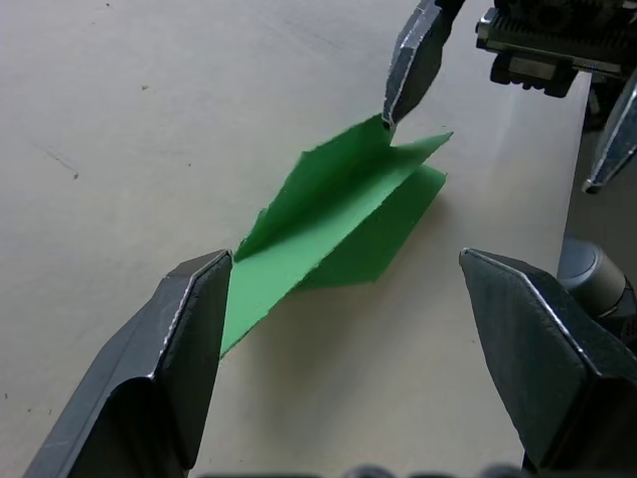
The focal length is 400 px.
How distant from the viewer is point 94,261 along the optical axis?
0.470ft

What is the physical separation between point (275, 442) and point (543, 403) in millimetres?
94

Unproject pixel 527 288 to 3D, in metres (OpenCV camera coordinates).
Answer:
(0.038, 0.009, 0.072)

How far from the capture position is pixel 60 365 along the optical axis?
0.405 ft

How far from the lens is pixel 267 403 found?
0.138 m

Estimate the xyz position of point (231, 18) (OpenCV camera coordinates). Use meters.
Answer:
(-0.049, -0.125, 0.222)

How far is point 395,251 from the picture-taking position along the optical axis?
0.612 ft

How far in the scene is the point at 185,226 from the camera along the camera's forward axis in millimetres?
159

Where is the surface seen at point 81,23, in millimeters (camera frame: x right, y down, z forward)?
(-116, -105, 190)

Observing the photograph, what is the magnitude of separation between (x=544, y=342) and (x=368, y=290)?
4.28 inches

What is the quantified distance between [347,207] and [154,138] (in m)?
0.093

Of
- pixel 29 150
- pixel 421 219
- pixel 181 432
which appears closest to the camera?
pixel 181 432

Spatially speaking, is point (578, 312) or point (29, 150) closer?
point (578, 312)

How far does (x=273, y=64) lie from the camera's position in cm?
21.8

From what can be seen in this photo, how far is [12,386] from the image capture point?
12.0 centimetres

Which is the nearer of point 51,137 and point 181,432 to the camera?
point 181,432

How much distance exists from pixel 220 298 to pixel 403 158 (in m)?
0.125

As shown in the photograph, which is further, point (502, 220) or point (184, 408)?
point (502, 220)

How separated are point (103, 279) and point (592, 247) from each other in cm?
43.8

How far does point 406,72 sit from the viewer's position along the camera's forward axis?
15.4 cm

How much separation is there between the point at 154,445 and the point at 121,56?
19.1cm

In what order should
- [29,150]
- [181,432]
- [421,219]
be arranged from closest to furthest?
[181,432]
[29,150]
[421,219]

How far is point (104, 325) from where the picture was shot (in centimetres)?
13.2
